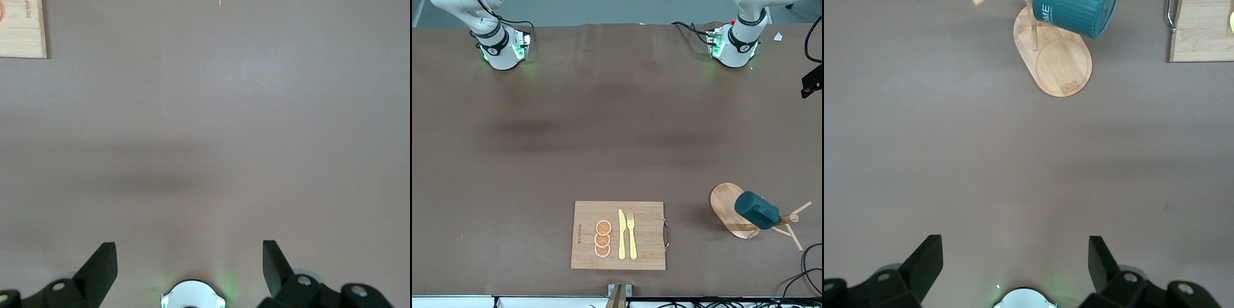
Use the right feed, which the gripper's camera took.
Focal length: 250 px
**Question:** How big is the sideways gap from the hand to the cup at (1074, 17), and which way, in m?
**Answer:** right: 0.07 metres

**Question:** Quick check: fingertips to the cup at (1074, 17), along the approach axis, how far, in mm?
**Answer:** 194 millimetres

